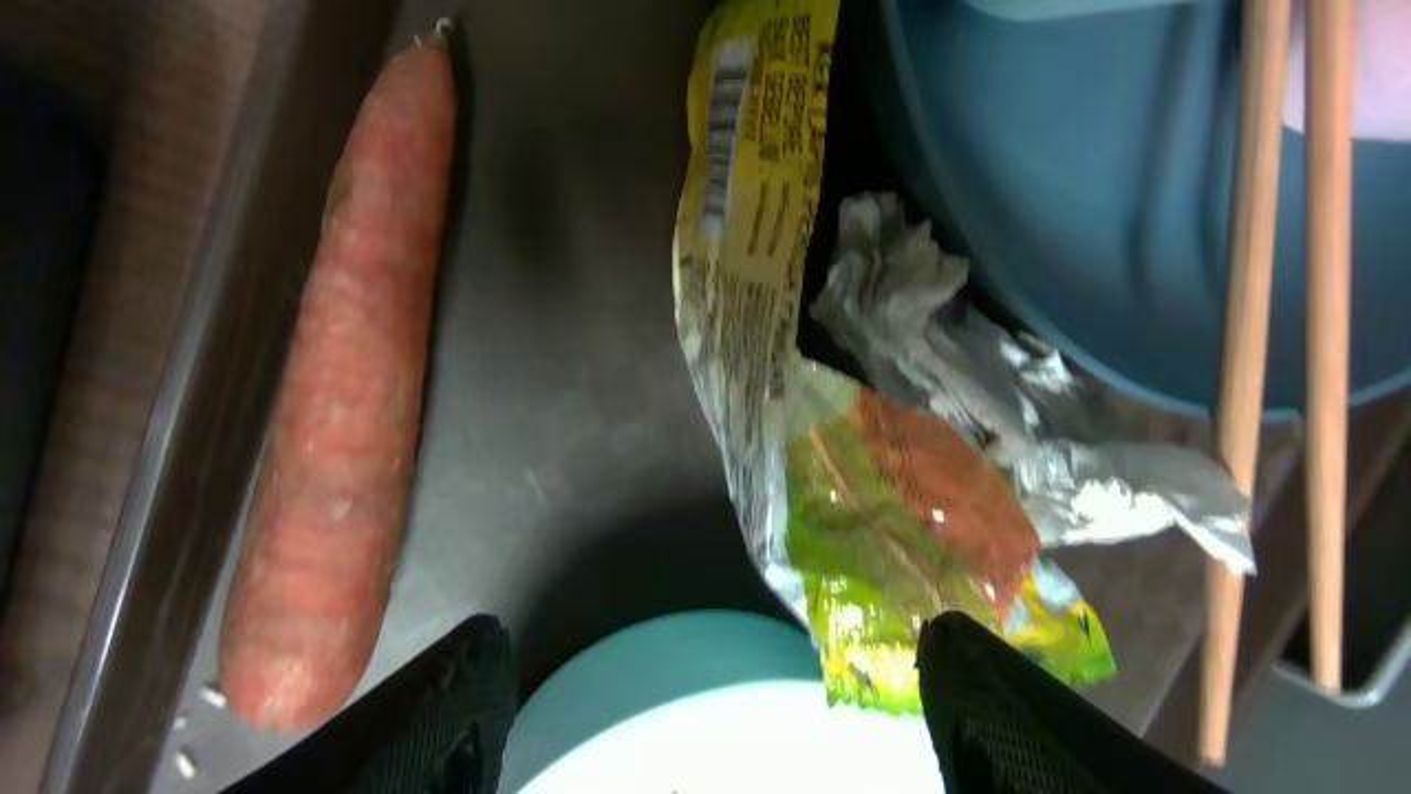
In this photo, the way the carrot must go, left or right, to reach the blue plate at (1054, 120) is right.
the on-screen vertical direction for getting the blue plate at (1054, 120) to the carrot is down
